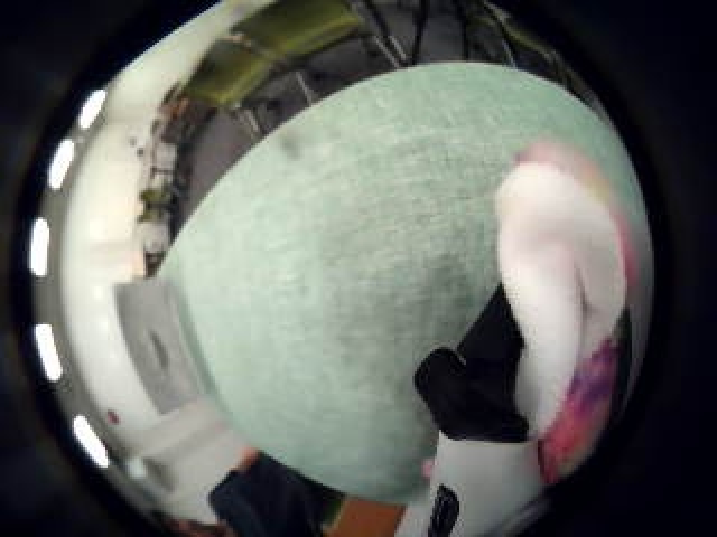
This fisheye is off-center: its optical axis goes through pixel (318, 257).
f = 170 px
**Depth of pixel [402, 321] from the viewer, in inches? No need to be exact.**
I'd estimate 3 in.

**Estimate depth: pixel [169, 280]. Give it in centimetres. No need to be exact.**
Roughly 35 cm.

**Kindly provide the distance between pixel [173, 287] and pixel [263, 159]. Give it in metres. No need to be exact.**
About 0.42 m, straight-line.

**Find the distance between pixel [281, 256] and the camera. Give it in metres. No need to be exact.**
0.12 m from the camera.

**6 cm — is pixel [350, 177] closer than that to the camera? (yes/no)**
no

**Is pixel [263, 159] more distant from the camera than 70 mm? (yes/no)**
yes

